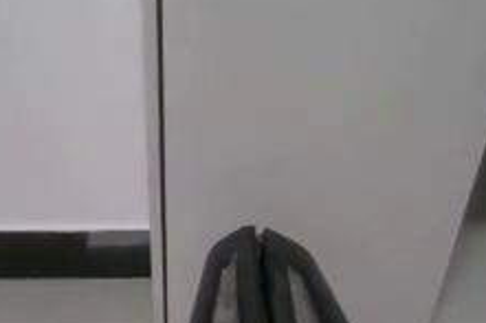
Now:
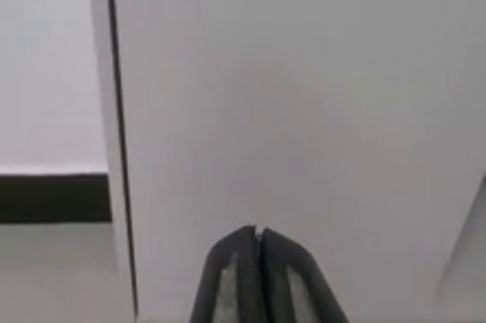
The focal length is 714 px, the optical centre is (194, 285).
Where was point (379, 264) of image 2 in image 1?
[381, 289]
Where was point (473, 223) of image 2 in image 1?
[462, 264]
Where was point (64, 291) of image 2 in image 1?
out of view
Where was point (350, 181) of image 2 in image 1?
[355, 211]
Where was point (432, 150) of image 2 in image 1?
[422, 184]
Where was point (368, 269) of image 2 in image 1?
[371, 293]
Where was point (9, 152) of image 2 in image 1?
[47, 210]
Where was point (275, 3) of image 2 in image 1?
[293, 59]
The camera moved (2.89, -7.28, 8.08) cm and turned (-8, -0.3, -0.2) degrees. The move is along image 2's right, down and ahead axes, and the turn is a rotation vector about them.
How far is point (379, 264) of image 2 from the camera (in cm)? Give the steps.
Match in image 1: (381, 289)
Lens distortion: small
Corrected for the turn = (381, 289) rotated by (8, 0.3, 0.2) degrees = (387, 189)
Parallax in y = 189 − 264 = -75 px
Pixels from centre = 189 − 285 = -96 px
Depth = (focal length × move down − pixels from centre × move ahead) / parallax = (714 × (-7.28) − (-96) × 8.08) / (-75) = (-5197.92 − (-775.68)) / (-75) = -4422.24 / (-75) = 59.0 cm
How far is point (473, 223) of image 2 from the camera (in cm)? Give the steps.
Match in image 1: (462, 264)
Lens distortion: small
Corrected for the turn = (462, 264) rotated by (8, 0.3, 0.2) degrees = (470, 164)
Parallax in y = 164 − 223 = -59 px
Pixels from centre = 164 − 285 = -121 px
Depth = (focal length × move down − pixels from centre × move ahead) / parallax = (714 × (-7.28) − (-121) × 8.08) / (-59) = (-5197.92 − (-977.68)) / (-59) = -4220.24 / (-59) = 71.5 cm
